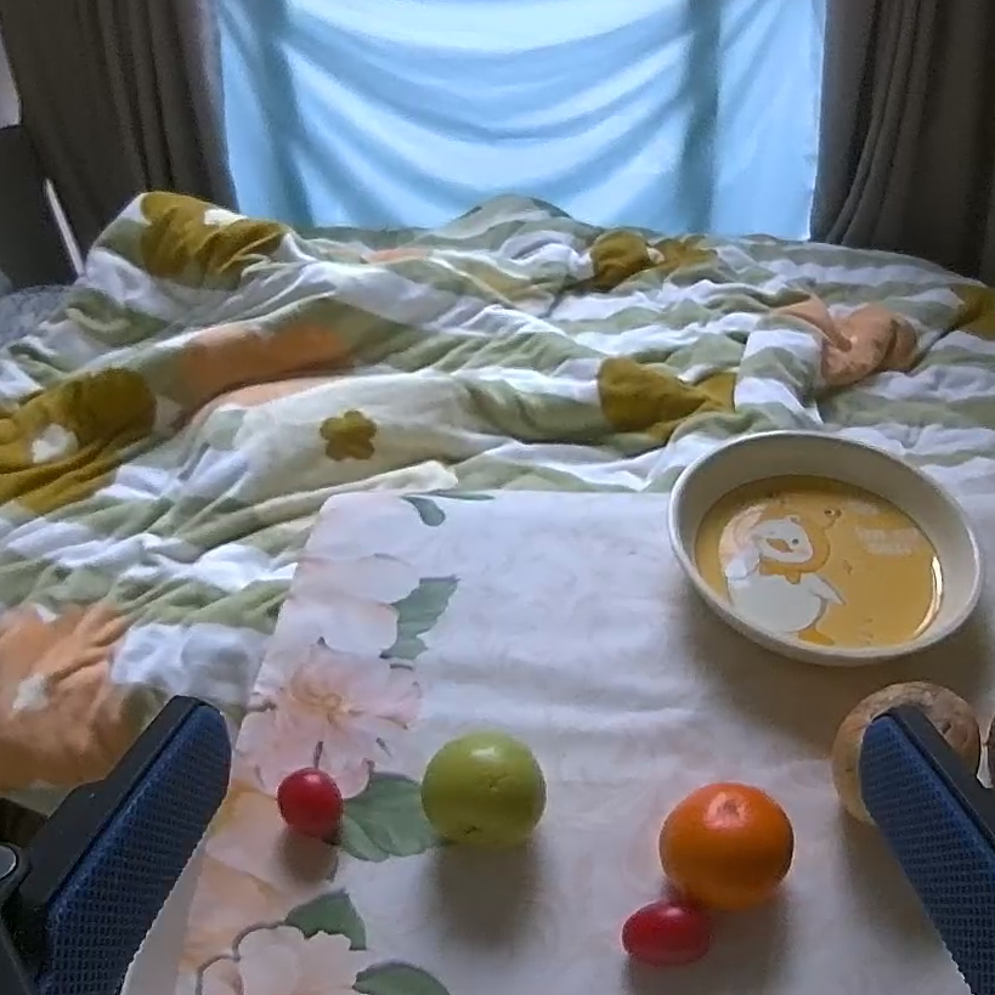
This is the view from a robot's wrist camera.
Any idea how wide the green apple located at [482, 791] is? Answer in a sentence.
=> I'd put it at 5.3 centimetres.
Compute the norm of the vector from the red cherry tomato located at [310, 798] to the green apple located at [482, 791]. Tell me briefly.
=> approx 8.7 centimetres
